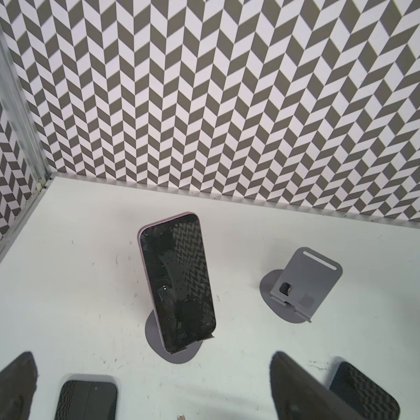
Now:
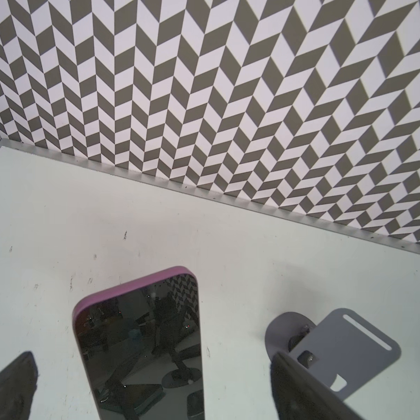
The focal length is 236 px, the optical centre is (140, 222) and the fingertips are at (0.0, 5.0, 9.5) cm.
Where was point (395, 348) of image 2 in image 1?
[338, 268]
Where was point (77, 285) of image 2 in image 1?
[121, 261]
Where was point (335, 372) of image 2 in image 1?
[304, 293]
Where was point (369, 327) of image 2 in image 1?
[321, 257]
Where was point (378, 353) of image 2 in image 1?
[328, 273]
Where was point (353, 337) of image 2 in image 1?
[311, 265]
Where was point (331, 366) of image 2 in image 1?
[301, 289]
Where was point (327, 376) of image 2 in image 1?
[299, 297]
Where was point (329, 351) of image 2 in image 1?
[298, 279]
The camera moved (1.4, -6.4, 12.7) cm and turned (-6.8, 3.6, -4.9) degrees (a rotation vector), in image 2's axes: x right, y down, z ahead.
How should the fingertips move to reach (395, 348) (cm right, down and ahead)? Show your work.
In image 1: (338, 268)
Lens distortion: small
Without the rotation = (338, 268) rotated by (6.8, -3.6, 4.9) degrees = (307, 253)
Shift in y = 253 - 348 = -95 px
Pixels from centre = 253 - 222 = 31 px
Depth = (focal length * move down - pixels from centre * move ahead) / shift = (236 * (-6.4) - 31 * 12.7) / (-95) = (-1510.4 - 393.7) / (-95) = -1904.1 / (-95) = 20.0 cm
Right of the camera ~ 21.7 cm
Down from the camera ~ 10.0 cm
From the fingertips = (right, down, depth) - fingertips = (21.7, 10.0, 20.0) - (0.0, 5.0, 9.5) = (21.7, 5.0, 10.5) cm
Would closing now pinch that exact spot? no
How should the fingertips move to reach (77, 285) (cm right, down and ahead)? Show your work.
In image 1: (121, 261)
Lens distortion: small
Without the rotation = (121, 261) rotated by (6.8, -3.6, 4.9) degrees = (104, 230)
Shift in y = 230 - 285 = -55 px
Pixels from centre = 230 - 222 = 8 px
Depth = (focal length * move down - pixels from centre * move ahead) / shift = (236 * (-6.4) - 8 * 12.7) / (-55) = (-1510.4 - 101.6) / (-55) = -1612 / (-55) = 29.3 cm
Right of the camera ~ -7.9 cm
Down from the camera ~ 7.3 cm
From the fingertips = (right, down, depth) - fingertips = (-7.9, 7.3, 29.3) - (0.0, 5.0, 9.5) = (-7.9, 2.3, 19.8) cm
Would closing now pinch that exact spot? no
